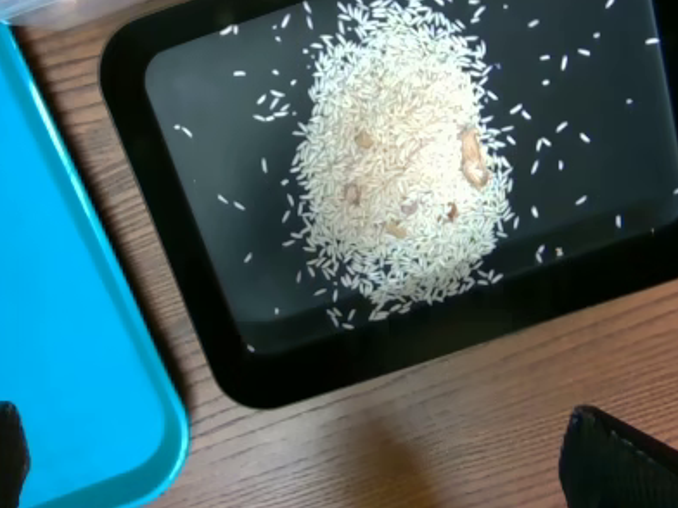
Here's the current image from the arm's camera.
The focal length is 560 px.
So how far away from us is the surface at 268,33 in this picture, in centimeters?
26.1
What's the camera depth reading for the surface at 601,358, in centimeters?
32.4
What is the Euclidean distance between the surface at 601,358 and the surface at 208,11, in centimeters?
27.6
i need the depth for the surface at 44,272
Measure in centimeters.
27.8
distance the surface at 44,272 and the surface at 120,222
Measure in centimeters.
4.8
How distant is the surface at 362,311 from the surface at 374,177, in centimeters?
7.2
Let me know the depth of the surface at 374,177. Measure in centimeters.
28.2
